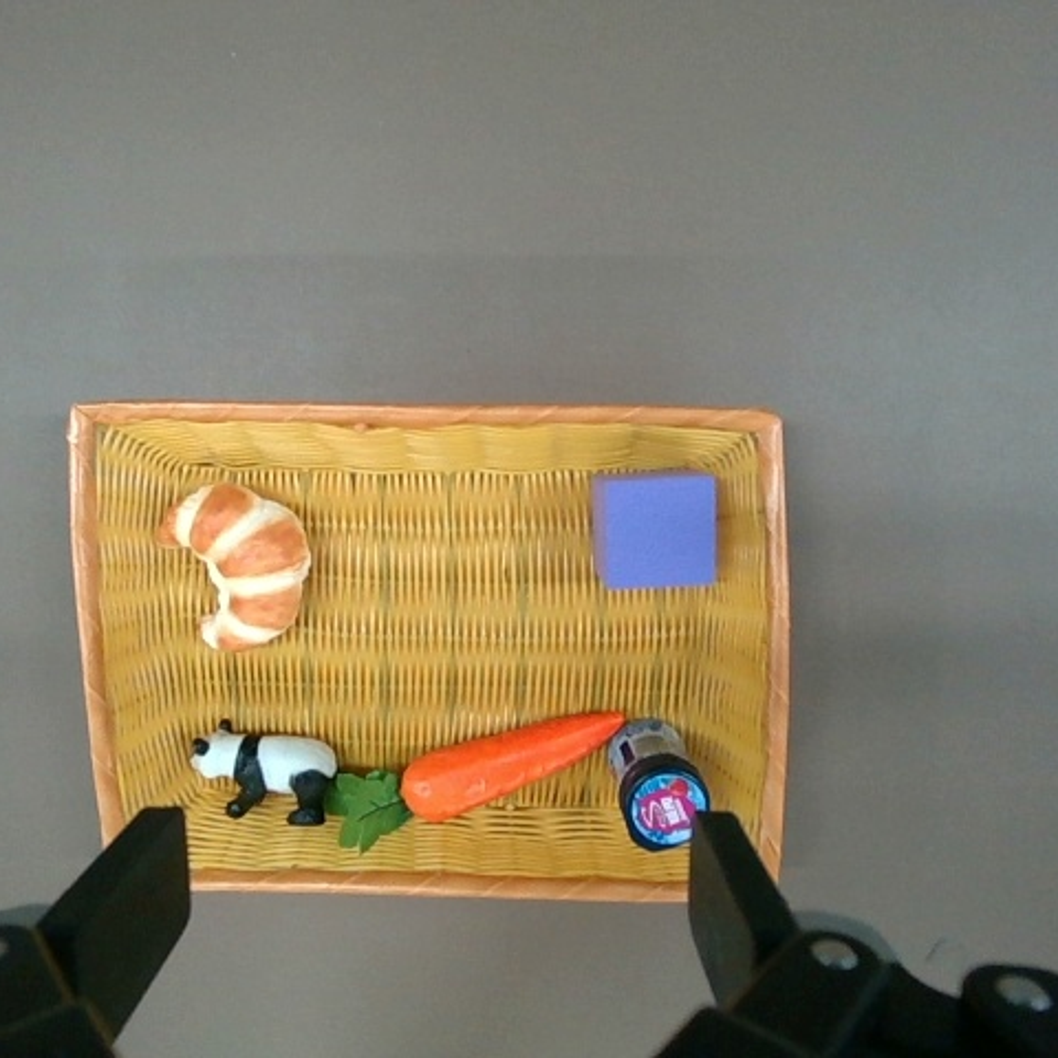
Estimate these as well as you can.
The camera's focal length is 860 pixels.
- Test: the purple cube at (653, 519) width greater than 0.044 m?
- Yes
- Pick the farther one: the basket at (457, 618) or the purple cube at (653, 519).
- The basket
